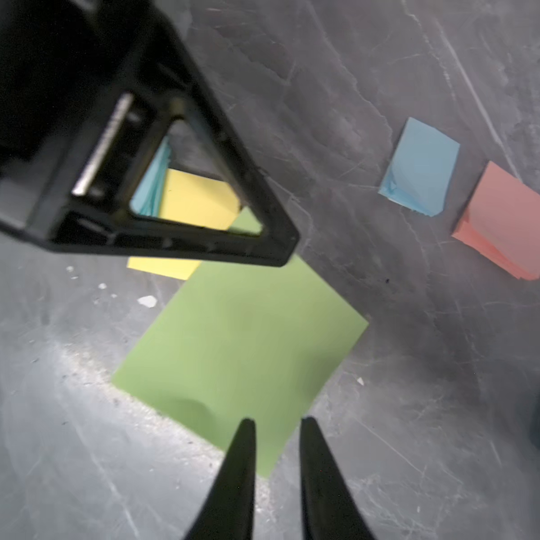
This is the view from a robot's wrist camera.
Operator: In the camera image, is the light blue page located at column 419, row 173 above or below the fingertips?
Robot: above
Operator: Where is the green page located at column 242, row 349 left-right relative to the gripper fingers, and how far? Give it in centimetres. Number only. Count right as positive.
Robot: -1.1
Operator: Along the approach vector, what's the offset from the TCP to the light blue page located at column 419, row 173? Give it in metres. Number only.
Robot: 0.194
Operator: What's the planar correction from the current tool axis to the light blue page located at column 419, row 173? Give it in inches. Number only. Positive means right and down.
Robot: [4.8, -1.5]
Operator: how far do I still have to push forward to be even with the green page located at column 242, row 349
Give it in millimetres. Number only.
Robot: 28
